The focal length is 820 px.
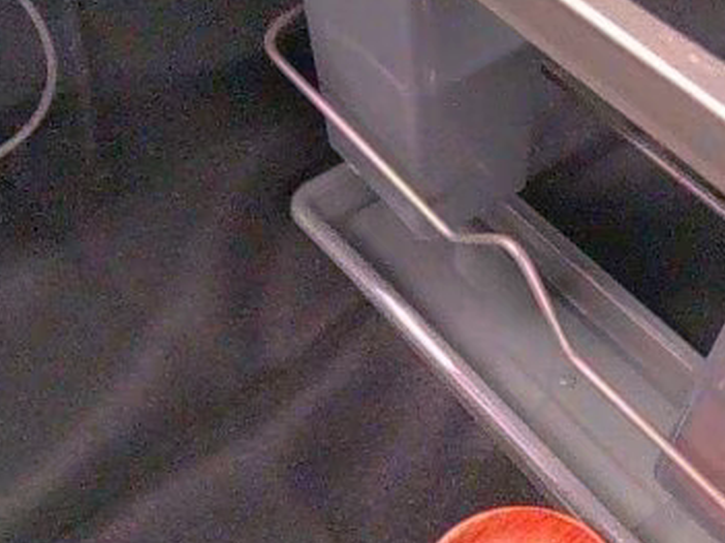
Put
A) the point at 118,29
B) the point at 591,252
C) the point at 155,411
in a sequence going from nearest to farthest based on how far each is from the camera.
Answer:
1. the point at 155,411
2. the point at 591,252
3. the point at 118,29

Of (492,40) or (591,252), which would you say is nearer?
(492,40)

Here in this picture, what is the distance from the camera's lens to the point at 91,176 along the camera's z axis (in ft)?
1.100

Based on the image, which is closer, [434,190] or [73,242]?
[434,190]

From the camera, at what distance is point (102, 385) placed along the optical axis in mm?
278

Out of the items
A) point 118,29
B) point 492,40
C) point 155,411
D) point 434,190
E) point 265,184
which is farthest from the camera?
point 118,29

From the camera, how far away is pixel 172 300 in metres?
0.297

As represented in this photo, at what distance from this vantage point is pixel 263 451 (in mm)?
259

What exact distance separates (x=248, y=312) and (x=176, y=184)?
0.229ft

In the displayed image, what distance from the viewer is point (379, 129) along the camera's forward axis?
0.234m

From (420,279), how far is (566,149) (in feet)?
0.302

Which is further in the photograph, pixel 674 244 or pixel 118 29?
pixel 118 29

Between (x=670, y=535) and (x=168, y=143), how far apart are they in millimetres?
242

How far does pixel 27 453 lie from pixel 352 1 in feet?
0.567

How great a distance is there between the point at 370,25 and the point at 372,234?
3.88 inches

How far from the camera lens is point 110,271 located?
0.306m

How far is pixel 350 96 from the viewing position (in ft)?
0.789

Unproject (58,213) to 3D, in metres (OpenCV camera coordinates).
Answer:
(-0.116, -0.021, 0.325)

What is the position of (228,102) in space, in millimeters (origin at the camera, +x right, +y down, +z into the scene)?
(-55, -70, 356)

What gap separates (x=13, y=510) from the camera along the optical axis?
0.254 meters

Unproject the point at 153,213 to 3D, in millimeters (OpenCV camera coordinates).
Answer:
(-79, -21, 322)

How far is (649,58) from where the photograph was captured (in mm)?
122

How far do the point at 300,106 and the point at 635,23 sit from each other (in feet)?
0.778
